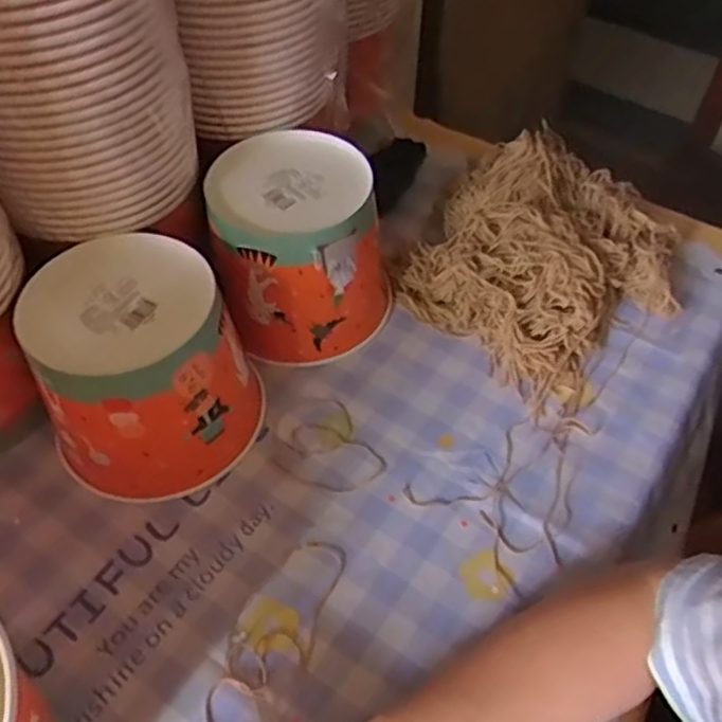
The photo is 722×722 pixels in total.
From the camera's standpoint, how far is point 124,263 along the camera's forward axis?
48.7 cm

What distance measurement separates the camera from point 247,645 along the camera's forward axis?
44.7 cm

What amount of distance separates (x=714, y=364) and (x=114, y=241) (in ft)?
1.726

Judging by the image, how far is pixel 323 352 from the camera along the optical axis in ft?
1.943

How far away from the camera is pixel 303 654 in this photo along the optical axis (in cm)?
44.7

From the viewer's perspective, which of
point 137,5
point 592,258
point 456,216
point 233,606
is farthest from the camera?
point 456,216

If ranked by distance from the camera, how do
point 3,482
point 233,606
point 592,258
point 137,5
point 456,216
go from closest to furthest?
point 137,5 → point 233,606 → point 3,482 → point 592,258 → point 456,216

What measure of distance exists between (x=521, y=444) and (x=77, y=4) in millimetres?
427

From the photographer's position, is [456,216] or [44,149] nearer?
[44,149]

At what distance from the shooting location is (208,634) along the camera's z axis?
0.454 m

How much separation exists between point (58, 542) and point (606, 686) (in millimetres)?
379

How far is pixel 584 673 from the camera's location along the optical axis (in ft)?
1.309

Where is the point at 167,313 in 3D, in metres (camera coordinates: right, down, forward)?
(-0.130, -0.032, 0.461)

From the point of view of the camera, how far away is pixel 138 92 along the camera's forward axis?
44.3 cm

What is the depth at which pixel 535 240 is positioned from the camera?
0.604 metres

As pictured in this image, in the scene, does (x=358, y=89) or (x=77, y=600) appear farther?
(x=358, y=89)

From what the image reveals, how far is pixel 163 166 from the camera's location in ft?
1.614

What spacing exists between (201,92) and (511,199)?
298 mm

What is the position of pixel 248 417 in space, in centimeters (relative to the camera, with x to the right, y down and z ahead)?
(-8.9, 4.5, 54.1)

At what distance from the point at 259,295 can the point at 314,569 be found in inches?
8.42

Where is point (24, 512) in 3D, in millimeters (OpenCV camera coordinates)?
(-250, 113, 508)

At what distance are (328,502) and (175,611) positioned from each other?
0.130m

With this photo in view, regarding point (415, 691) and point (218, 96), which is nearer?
point (415, 691)
